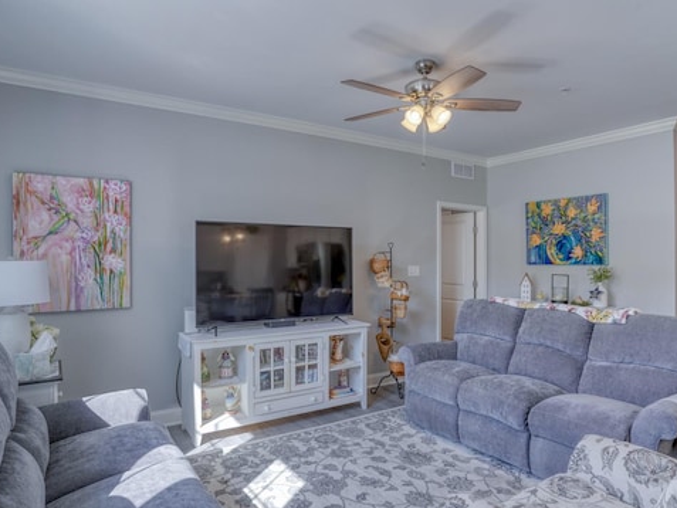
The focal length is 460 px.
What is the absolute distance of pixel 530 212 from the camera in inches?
204

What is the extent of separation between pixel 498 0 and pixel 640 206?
2986mm

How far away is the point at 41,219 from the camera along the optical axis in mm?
3377

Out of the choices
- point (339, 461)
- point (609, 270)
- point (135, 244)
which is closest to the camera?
point (339, 461)

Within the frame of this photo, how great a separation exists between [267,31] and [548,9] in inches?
59.1

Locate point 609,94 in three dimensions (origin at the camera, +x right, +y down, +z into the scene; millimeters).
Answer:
(2079, -1223, 3393)

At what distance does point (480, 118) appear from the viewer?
4.06m

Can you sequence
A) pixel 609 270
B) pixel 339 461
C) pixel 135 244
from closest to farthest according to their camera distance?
1. pixel 339 461
2. pixel 135 244
3. pixel 609 270

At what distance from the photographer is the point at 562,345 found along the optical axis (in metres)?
3.14

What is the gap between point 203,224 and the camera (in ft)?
12.0

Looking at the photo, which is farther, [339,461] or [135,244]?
[135,244]

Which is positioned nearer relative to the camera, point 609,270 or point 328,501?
point 328,501

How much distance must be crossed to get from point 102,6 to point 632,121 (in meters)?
4.18

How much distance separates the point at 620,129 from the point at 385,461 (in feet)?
12.3

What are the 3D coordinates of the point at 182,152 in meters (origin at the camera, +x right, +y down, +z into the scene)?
(-1.25, -0.82, 3.87)

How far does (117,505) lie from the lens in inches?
65.2

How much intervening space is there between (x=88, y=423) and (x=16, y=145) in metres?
2.04

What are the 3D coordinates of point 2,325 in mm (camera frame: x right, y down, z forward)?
(-1860, 400, 2738)

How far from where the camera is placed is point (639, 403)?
8.55ft

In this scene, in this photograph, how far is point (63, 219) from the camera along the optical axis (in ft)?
11.3

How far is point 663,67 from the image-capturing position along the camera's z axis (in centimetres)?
287

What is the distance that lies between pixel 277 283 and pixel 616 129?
11.6 ft

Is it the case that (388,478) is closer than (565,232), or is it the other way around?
(388,478)
